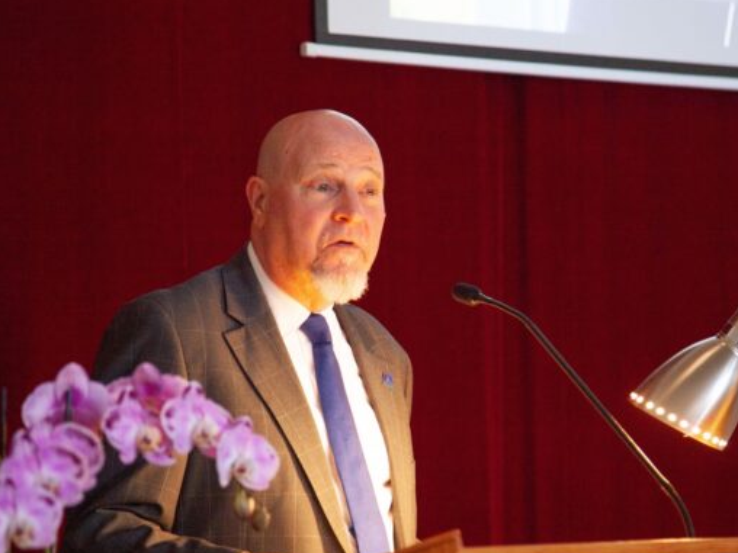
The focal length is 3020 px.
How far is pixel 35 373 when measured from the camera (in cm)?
679

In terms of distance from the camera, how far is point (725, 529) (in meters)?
8.44

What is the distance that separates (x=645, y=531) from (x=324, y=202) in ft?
9.22

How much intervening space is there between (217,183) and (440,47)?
0.70 metres

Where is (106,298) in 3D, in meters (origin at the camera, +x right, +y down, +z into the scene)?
(-0.60, 0.05, 6.97)

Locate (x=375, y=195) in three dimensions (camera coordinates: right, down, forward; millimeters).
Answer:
(13, -157, 5837)

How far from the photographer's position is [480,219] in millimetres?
7853

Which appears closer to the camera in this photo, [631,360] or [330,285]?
[330,285]

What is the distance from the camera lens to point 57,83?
22.6 feet

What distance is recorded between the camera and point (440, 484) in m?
7.66

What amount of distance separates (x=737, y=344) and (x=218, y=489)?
2.98 ft

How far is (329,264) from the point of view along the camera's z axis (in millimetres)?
5607

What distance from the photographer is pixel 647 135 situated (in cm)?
836

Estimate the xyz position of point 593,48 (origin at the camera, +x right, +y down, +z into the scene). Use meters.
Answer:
(0.59, -0.59, 7.88)

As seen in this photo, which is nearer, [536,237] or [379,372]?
[379,372]

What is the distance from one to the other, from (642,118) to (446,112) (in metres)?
0.78

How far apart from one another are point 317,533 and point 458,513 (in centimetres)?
257

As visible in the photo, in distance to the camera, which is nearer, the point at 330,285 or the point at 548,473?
the point at 330,285

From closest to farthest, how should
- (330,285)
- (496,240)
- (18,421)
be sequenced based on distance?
(330,285)
(18,421)
(496,240)

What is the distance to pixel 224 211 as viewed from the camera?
7.26 meters

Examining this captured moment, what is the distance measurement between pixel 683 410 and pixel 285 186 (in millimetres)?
1257

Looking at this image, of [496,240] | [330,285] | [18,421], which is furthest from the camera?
[496,240]

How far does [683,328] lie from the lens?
8394mm
